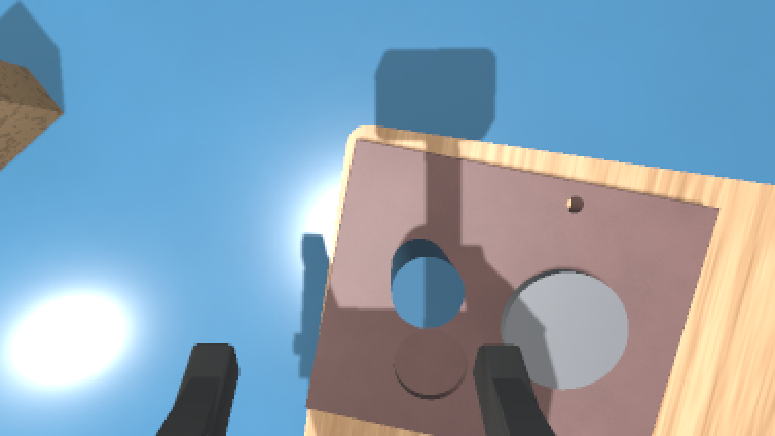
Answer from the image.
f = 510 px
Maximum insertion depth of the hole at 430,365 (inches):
0.2
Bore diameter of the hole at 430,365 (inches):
1.3
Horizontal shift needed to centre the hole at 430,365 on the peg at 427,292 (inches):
1.8
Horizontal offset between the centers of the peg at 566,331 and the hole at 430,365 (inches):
2.3
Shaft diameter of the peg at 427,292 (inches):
1.0
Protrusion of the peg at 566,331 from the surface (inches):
0.3
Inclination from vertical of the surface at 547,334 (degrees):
90
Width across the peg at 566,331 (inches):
2.0
